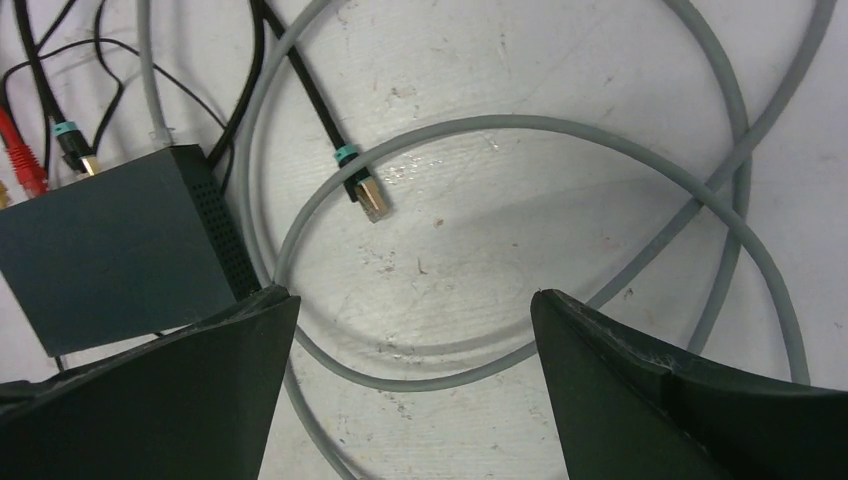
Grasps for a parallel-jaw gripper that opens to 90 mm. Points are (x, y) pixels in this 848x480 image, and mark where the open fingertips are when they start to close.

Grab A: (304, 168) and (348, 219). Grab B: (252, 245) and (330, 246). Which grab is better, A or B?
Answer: A

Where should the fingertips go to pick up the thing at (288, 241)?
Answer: [[311, 160], [404, 234]]

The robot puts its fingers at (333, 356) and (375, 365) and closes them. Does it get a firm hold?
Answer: No

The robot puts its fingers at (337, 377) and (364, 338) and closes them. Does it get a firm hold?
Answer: Yes

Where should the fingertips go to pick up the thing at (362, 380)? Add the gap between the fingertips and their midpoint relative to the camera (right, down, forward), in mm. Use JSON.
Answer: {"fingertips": [[346, 317], [351, 394]], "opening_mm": 51, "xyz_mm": [-44, 72, 266]}

